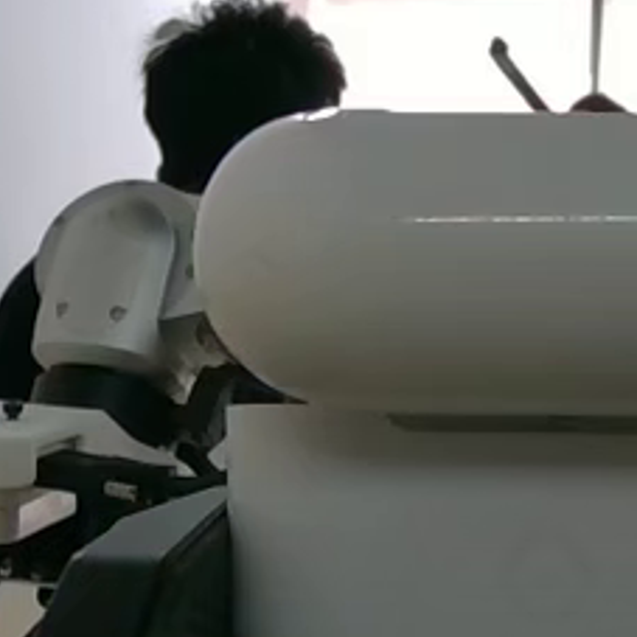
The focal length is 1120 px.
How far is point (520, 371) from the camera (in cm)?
7.8
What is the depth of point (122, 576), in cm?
7.7
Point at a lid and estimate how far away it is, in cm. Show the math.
Position in the image: (559, 259)
Opposite edges: (558, 116), (558, 413)
Size in pixels = 413 - 116 = 297 px
True size ≈ 2.1 cm
Depth = focal length · true size / size in pixels = 1120 · 2.1 / 297 = 7.9 cm
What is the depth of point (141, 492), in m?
0.317
